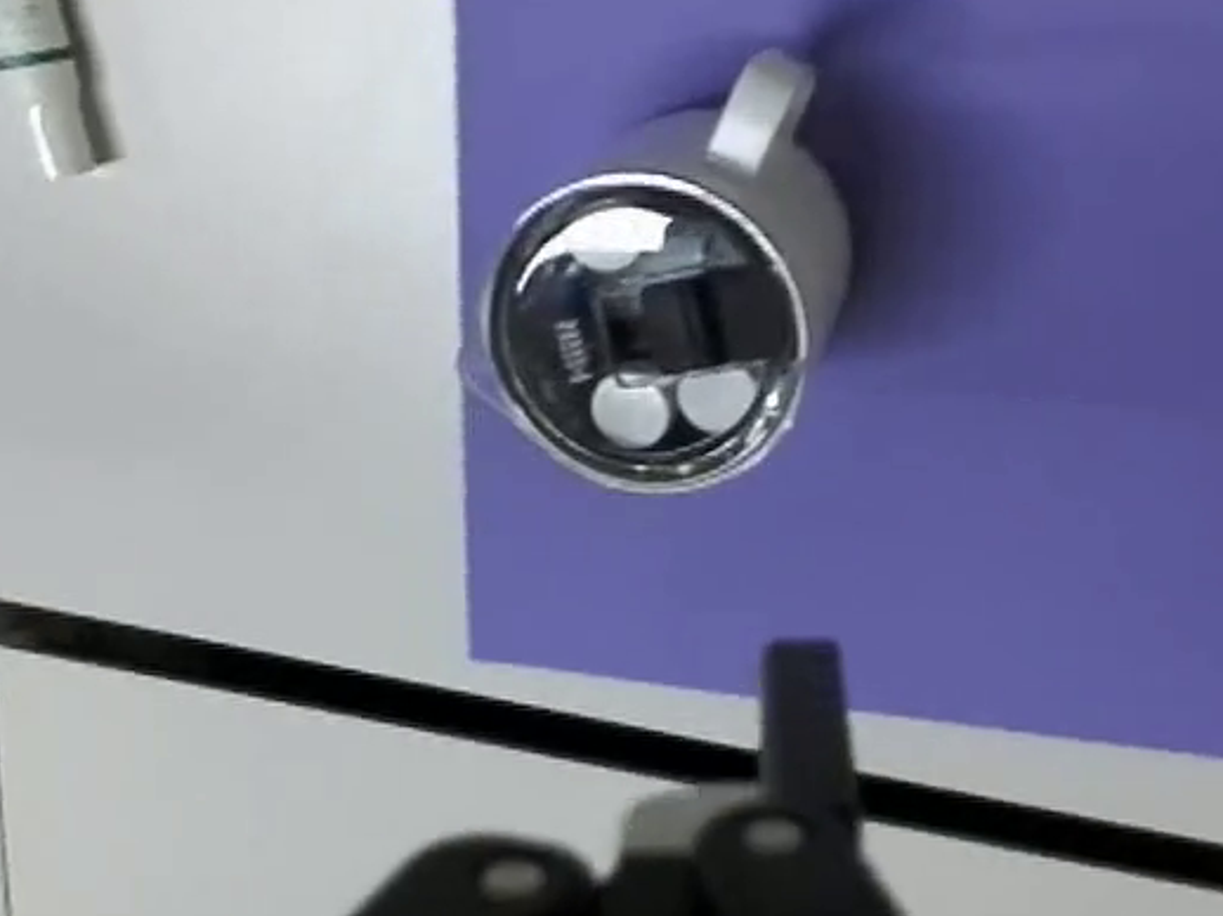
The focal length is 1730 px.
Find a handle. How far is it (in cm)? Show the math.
Position in the image: (763, 109)
Edges: (738, 166), (789, 54)
Size in pixels = √((789 - 738)² + (166 - 54)²) = 123 px
Real size ≈ 3.1 cm
Depth = focal length × real size / size in pixels = 1730 × 3.1 / 123 = 43.6 cm
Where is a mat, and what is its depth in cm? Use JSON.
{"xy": [1120, 482], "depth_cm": 53.3}
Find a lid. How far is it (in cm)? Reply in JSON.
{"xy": [655, 322], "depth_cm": 43.8}
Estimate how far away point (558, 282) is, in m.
0.442
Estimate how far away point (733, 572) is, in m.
0.568
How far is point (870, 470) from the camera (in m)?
0.545
